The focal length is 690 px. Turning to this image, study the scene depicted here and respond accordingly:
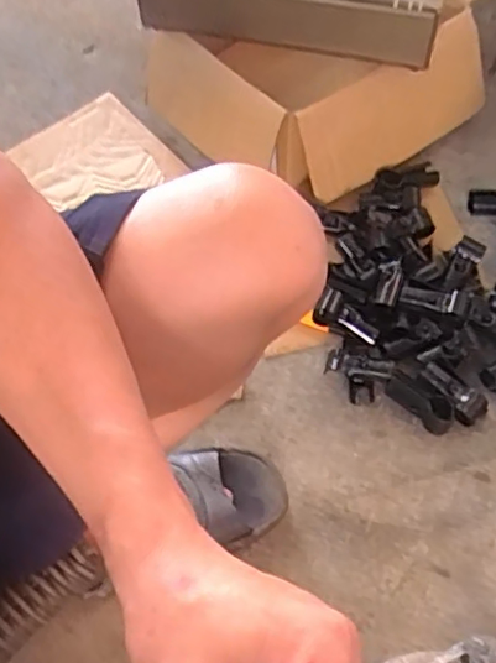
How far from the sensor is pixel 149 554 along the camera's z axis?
0.290 m

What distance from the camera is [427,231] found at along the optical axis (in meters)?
0.882

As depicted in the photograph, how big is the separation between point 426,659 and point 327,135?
0.597m

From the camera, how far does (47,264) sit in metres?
0.366

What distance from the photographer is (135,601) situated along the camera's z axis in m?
0.282

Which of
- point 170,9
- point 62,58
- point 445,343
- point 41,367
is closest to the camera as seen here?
point 41,367

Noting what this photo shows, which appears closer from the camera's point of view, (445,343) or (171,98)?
(445,343)

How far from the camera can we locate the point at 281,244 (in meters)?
0.403

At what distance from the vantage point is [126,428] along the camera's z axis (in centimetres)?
32.6

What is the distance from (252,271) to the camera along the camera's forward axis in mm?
403

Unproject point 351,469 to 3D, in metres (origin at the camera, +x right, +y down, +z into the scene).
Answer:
(0.114, 0.152, 0.756)

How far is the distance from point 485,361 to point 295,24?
47.8 cm

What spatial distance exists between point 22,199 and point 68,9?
0.970 metres

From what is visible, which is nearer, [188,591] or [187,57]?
[188,591]

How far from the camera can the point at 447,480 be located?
746mm

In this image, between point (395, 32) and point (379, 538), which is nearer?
point (379, 538)

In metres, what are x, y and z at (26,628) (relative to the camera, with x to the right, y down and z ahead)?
(-0.165, 0.222, 0.510)

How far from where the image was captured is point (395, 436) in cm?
77.2

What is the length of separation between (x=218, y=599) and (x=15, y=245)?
0.686 ft

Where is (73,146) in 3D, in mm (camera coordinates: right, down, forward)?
(-259, -274, 1031)

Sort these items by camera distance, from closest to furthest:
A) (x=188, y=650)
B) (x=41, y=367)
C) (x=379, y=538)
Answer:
(x=188, y=650) → (x=41, y=367) → (x=379, y=538)

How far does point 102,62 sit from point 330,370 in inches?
26.51

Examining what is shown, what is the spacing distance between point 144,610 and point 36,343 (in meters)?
0.140
